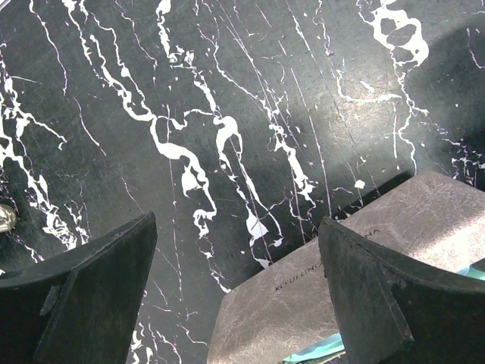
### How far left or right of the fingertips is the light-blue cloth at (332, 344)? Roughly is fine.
5 centimetres right

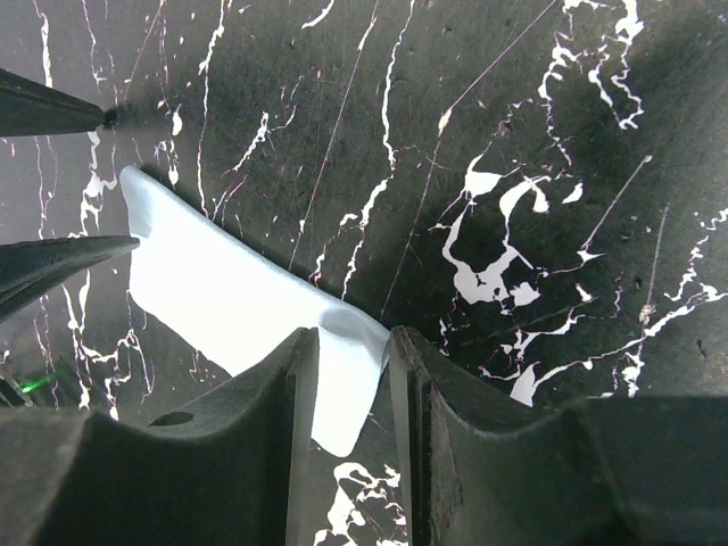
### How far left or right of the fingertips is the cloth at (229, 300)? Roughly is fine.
5 centimetres left

